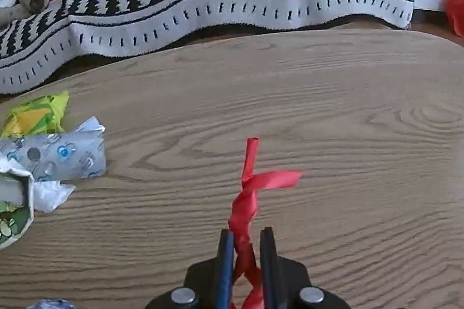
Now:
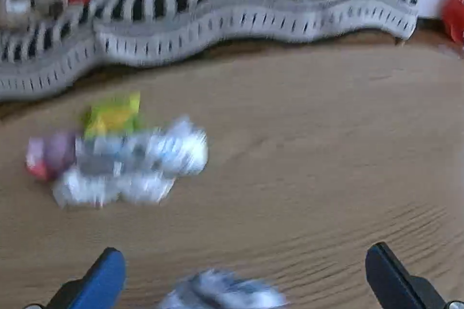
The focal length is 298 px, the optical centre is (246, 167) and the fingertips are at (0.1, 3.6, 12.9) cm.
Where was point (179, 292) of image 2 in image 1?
out of view
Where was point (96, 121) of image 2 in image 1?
[12, 123]
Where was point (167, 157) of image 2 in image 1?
[63, 160]
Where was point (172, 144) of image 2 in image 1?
[68, 145]
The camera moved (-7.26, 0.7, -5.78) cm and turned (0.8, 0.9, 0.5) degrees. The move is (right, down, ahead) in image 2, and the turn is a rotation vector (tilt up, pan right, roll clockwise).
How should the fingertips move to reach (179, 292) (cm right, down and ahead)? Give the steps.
Same point in image 1: out of view, so can't triangulate
Depth by eye ≈ 15.8 cm
Right of the camera ≈ -3.9 cm
Down from the camera ≈ 7.3 cm
From the fingertips = (right, down, depth) - fingertips = (-3.9, 7.3, 15.8) - (0.1, 3.6, 12.9) = (-4.0, 3.7, 2.9) cm
Between the fingers? no
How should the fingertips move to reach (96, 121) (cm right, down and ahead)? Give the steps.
Same point in image 1: (12, 123)
Lens distortion: too large to triangulate
Depth by eye ≈ 26.4 cm
Right of the camera ≈ -14.8 cm
Down from the camera ≈ -4.5 cm
From the fingertips = (right, down, depth) - fingertips = (-14.8, -4.5, 26.4) - (0.1, 3.6, 12.9) = (-14.9, -8.1, 13.5) cm
Between the fingers? no
